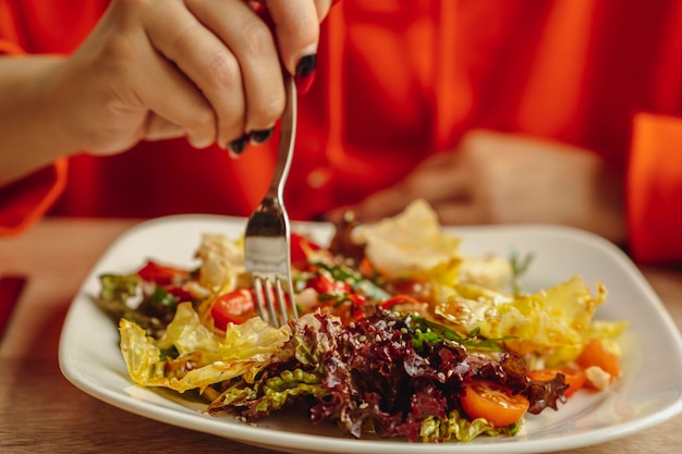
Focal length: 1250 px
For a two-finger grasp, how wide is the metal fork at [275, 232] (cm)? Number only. 2.1
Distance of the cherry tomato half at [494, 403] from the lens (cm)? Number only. 53.5
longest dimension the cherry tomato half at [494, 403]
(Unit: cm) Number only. 2.7
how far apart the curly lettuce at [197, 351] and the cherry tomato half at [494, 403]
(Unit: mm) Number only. 144
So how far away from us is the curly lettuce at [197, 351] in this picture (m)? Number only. 0.587
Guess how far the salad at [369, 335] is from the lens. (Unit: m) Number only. 0.547
